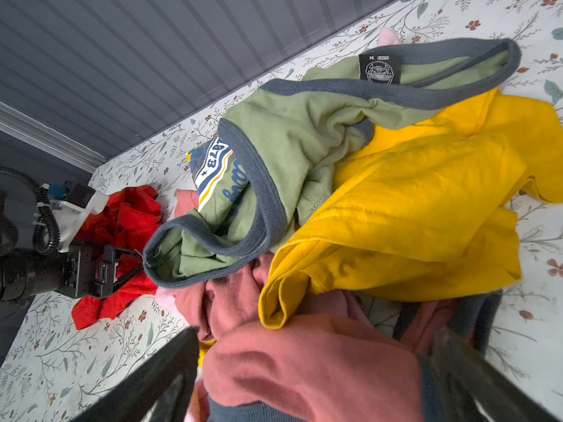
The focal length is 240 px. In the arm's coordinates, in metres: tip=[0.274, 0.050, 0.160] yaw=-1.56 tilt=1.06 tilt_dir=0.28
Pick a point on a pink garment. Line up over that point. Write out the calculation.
Pink garment: at (325, 370)
Spot straight below the gripper: (351, 343)
Error right in the picture ≈ -0.013 m
Error up in the picture ≈ -0.011 m
Picture right, in the arm's axes = (cos(yaw), sin(yaw)) = (cos(-1.56), sin(-1.56)) = (0.011, -1.000)
Picture up, in the arm's axes = (-sin(yaw), cos(yaw)) = (1.000, 0.011)
Move = error right × picture right + error up × picture up = -0.013 × (0.011, -1.000) + (-0.011) × (1.000, 0.011) = (-0.011, 0.013) m
Target = tip + move = (0.274, 0.050) + (-0.011, 0.013) = (0.263, 0.063) m
Length of the move = √((-0.011)² + 0.013²) = 0.017 m
Lined up before moving (within 0.02 m)? 0.017 < 0.02, so yes
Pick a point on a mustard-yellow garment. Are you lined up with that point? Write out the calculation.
Mustard-yellow garment: at (410, 235)
Spot straight below the gripper: (351, 343)
Error right in the picture ≈ 0.042 m
Error up in the picture ≈ 0.054 m
Picture right, in the arm's axes = (cos(yaw), sin(yaw)) = (cos(-1.56), sin(-1.56)) = (0.011, -1.000)
Picture up, in the arm's axes = (-sin(yaw), cos(yaw)) = (1.000, 0.011)
Move = error right × picture right + error up × picture up = 0.042 × (0.011, -1.000) + 0.054 × (1.000, 0.011) = (0.054, -0.041) m
Target = tip + move = (0.274, 0.050) + (0.054, -0.041) = (0.328, 0.009) m
Length of the move = √(0.054² + (-0.041)²) = 0.068 m
Lined up (within 0.02 m)? 0.068 ≥ 0.02, so no
